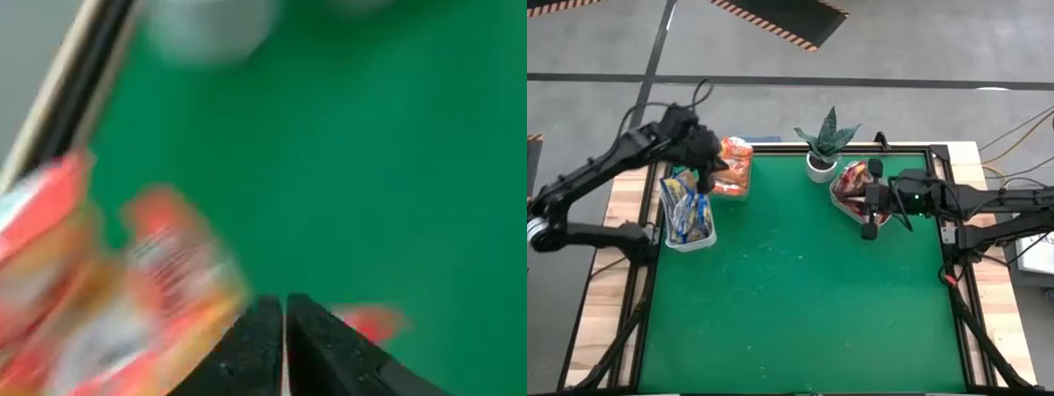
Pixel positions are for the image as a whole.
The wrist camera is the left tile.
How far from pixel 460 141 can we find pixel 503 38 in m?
0.093

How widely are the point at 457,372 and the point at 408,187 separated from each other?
11.7 centimetres

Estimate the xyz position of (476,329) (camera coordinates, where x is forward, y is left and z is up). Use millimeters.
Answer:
(295, -125, -78)

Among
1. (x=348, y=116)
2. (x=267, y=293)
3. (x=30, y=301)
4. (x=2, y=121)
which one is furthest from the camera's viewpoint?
(x=2, y=121)

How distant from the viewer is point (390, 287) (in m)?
0.305

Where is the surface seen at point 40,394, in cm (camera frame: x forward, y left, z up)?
(19.4, 9.2, -8.1)

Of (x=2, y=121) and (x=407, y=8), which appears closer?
(x=407, y=8)

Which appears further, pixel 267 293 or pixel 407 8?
pixel 407 8

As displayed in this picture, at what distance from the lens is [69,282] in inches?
7.95

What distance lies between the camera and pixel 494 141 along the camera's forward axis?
342 millimetres

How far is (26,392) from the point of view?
0.630ft

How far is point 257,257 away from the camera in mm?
312

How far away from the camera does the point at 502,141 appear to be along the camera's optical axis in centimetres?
34.2

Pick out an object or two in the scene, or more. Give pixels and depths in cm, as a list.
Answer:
- orange packs (50, 308): 19.9 cm

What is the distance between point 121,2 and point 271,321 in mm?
349

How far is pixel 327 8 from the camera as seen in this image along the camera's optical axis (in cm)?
38.6

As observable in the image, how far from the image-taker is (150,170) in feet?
1.101

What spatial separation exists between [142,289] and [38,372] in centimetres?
5.4
